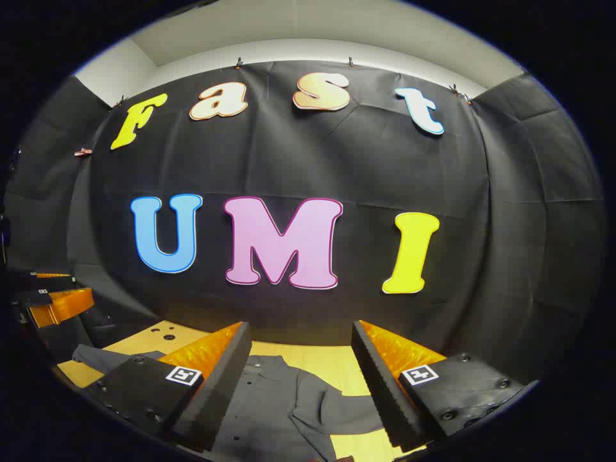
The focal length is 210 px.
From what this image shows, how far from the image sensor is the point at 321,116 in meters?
0.588

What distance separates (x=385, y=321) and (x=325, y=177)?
1.963 feet

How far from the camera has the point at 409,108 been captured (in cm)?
58.4

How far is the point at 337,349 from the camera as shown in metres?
0.649

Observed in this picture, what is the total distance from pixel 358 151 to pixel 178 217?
635mm

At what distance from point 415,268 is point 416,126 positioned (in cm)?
57.5

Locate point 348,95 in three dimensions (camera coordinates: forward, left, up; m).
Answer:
(0.585, -0.154, 0.556)

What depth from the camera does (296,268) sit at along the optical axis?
24.12 inches

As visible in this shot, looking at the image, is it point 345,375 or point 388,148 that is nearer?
point 345,375

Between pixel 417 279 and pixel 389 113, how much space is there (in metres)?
0.669

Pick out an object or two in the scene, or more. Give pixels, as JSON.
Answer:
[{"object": "sleeve", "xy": [107, 358]}, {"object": "shirt", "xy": [265, 410]}]

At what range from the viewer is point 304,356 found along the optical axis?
23.76 inches

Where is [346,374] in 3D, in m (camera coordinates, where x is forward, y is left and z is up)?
(0.484, -0.128, -0.502)

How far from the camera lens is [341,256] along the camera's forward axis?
2.003ft

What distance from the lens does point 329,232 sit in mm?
602

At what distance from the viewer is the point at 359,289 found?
62.3cm
